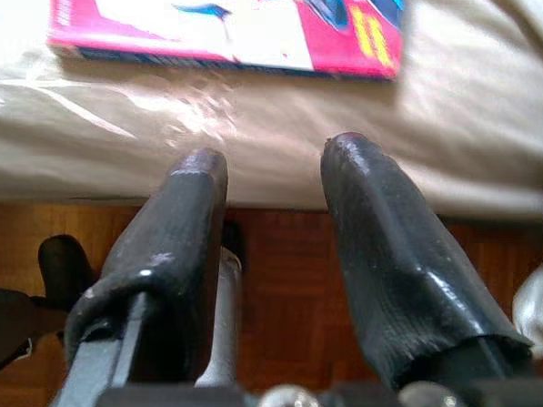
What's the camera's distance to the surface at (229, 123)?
In this image, the depth of the surface at (229, 123) is roughly 8.9 inches.
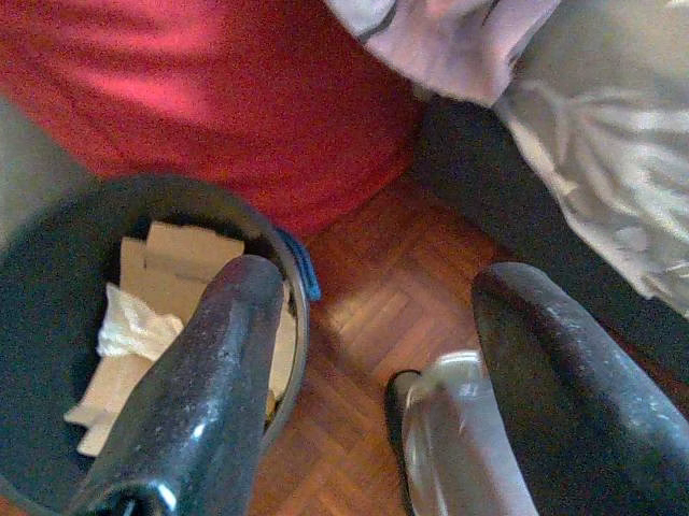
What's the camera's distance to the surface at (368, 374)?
In this image, the depth of the surface at (368, 374) is roughly 24.2 inches.
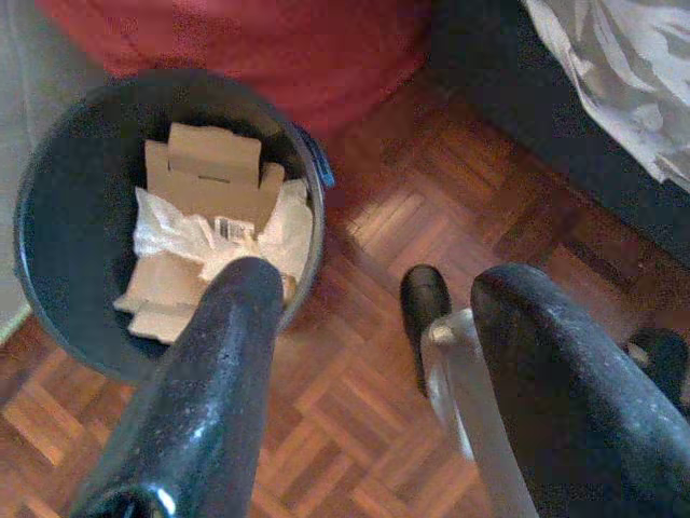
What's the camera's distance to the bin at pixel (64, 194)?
In this image, the depth of the bin at pixel (64, 194) is roughly 17.1 inches.
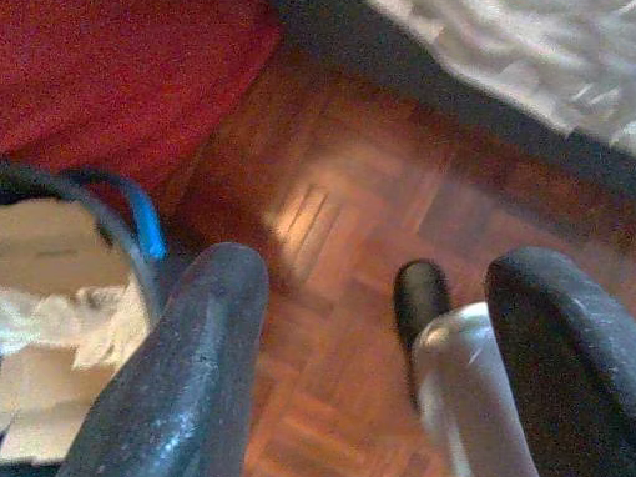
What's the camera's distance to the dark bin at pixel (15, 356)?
In this image, the depth of the dark bin at pixel (15, 356) is roughly 20.8 inches.
